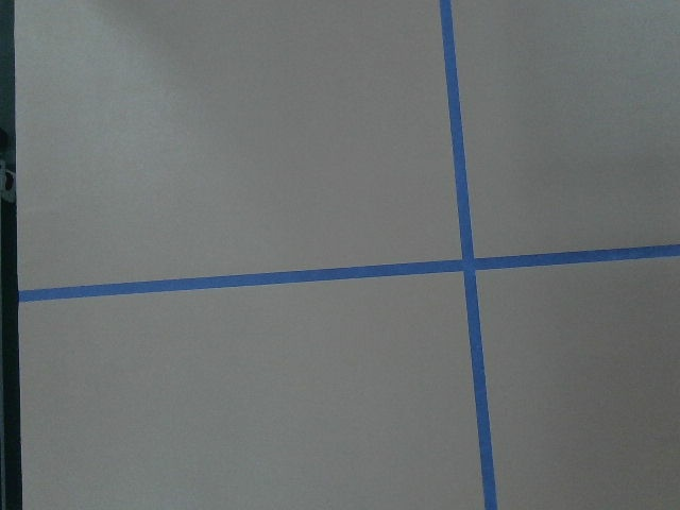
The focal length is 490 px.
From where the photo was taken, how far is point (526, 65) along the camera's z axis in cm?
43.1

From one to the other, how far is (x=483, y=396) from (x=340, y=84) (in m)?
0.296

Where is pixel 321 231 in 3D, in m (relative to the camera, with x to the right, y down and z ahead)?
(-0.016, -0.023, 0.428)

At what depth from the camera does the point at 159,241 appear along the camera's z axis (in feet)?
1.426

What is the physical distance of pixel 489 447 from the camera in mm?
406

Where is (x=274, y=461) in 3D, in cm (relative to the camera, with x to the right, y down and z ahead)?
(-5.5, 17.2, 41.4)

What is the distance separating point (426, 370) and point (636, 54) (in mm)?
329

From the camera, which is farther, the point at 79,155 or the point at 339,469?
the point at 79,155

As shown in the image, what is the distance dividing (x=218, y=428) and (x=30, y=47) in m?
0.390

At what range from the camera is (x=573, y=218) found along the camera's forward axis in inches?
16.46

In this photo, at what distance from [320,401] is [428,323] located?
0.369ft

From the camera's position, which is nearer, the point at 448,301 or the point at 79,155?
the point at 448,301

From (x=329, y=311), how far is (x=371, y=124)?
0.550 feet

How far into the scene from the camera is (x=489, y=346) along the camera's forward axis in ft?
1.355

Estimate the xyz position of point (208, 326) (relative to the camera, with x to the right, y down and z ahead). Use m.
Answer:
(-0.113, 0.060, 0.426)

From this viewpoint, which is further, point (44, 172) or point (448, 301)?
point (44, 172)

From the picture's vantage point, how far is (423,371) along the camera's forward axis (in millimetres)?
414

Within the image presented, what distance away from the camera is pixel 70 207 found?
44.2cm

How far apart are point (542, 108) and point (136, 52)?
367mm

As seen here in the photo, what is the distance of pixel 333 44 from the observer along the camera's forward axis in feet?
1.448

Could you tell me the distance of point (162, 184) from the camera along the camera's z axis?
439 mm
